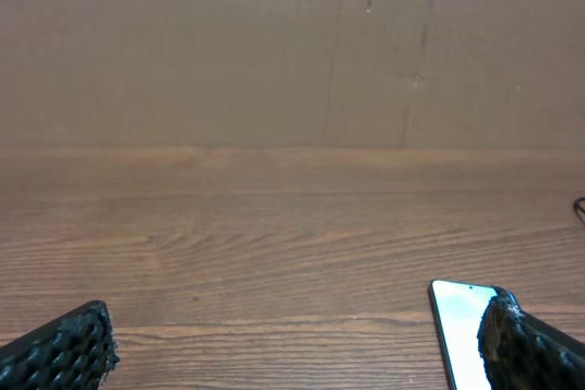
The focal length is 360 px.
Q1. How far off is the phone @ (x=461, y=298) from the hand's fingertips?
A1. 11.2 inches away.

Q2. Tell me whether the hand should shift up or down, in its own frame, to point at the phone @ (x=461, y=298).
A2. The gripper should go down.

